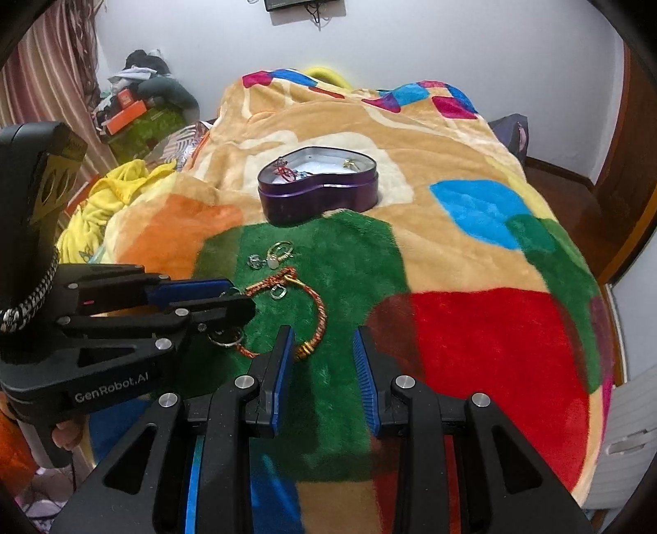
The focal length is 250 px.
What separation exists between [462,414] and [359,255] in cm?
11.7

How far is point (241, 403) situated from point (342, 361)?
6.5 cm

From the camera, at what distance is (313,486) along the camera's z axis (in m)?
0.08

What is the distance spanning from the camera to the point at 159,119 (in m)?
1.20

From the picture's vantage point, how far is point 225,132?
530 millimetres

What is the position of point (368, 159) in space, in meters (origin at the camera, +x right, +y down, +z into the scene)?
(0.042, -0.098, 0.204)

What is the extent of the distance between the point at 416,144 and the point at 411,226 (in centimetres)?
16.6

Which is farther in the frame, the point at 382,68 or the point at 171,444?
the point at 382,68

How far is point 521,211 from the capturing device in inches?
6.95

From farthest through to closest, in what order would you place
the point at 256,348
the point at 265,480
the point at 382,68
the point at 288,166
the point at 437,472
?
the point at 382,68, the point at 288,166, the point at 256,348, the point at 265,480, the point at 437,472

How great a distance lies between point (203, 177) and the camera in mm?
273

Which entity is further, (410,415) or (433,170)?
(433,170)

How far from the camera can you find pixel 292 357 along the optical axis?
0.10 m

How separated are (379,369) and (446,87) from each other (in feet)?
2.65

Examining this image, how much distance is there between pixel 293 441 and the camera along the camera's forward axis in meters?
0.10

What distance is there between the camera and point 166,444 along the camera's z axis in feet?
0.15

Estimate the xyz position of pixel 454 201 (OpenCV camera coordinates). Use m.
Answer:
(0.116, -0.060, 0.191)
